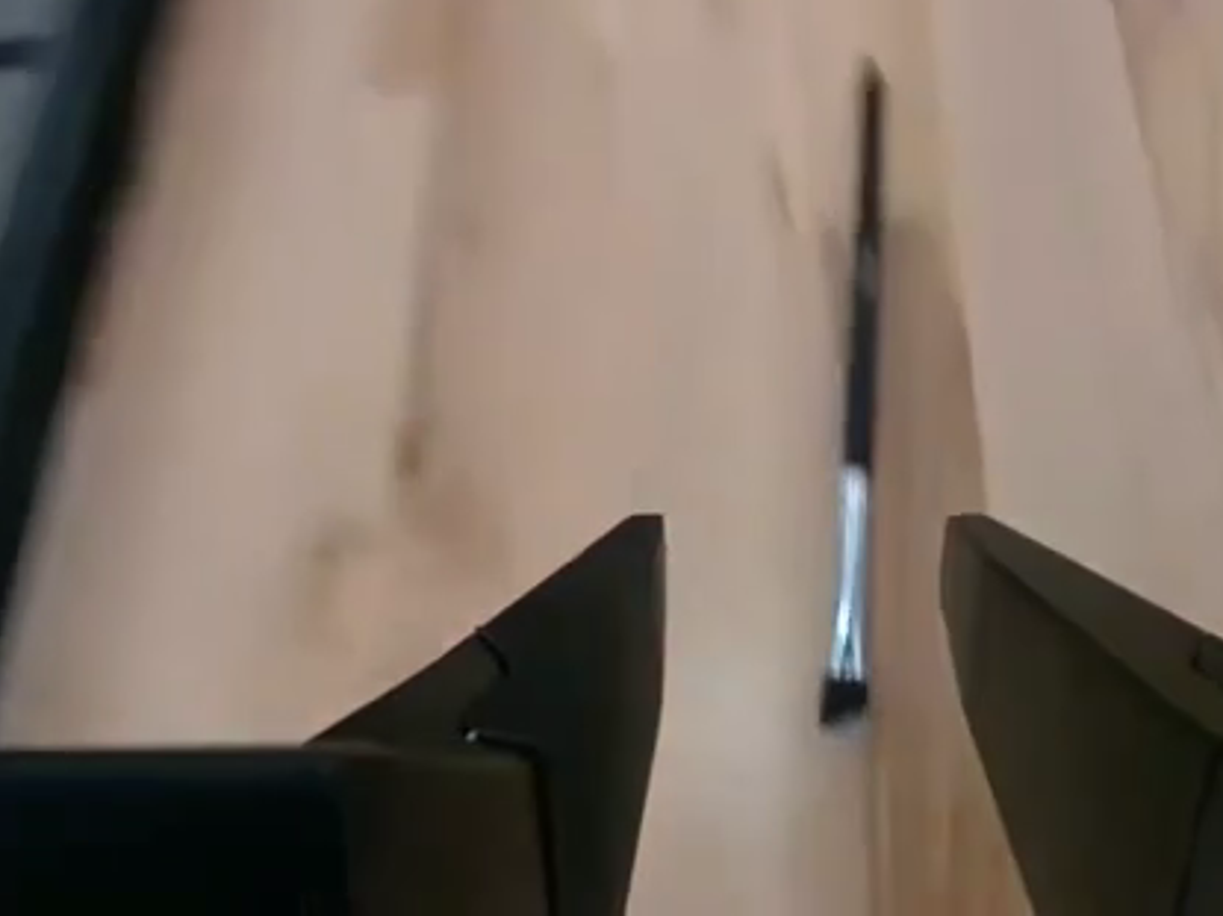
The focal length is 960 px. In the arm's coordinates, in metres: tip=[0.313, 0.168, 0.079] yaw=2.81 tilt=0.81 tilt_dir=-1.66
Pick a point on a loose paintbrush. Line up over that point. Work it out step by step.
Loose paintbrush: pixel (850, 416)
Spot straight below the gripper: (893, 672)
Error right in the picture ≈ -0.005 m
Error up in the picture ≈ 0.053 m
Picture right, in the arm's axes = (cos(yaw), sin(yaw)) = (cos(2.81), sin(2.81)) = (-0.946, 0.326)
Picture up, in the arm's axes = (-sin(yaw), cos(yaw)) = (-0.326, -0.946)
Move = error right · picture right + error up · picture up = -0.005 · (-0.946, 0.326) + 0.053 · (-0.326, -0.946) = (-0.013, -0.052) m
New position = tip + move = (0.313, 0.168) + (-0.013, -0.052) = (0.300, 0.116) m
Length of the move = √((-0.013)² + (-0.052)²) = 0.054 m
Lined up to begin with (within 0.02 m)? 0.054 ≥ 0.02, so no
